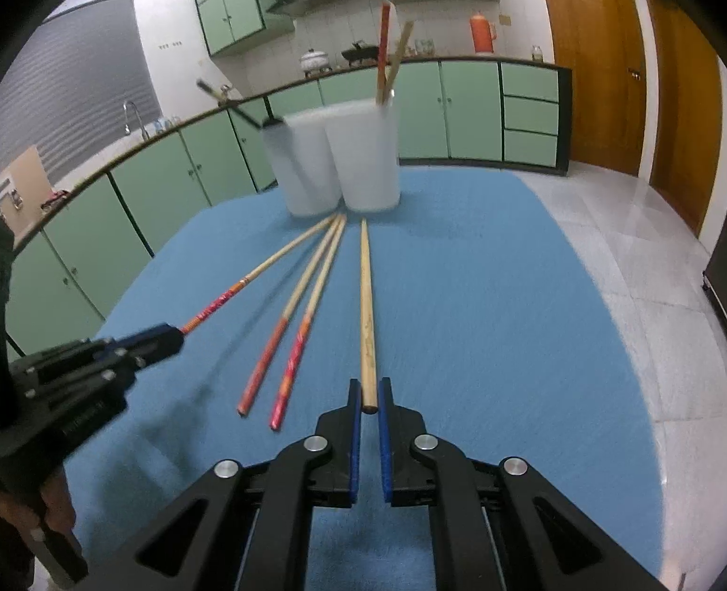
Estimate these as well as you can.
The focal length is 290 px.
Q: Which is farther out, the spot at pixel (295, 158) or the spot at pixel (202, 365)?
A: spot at pixel (295, 158)
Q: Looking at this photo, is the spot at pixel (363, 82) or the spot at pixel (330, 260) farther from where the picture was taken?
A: spot at pixel (363, 82)
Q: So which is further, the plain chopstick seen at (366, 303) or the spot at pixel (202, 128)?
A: spot at pixel (202, 128)
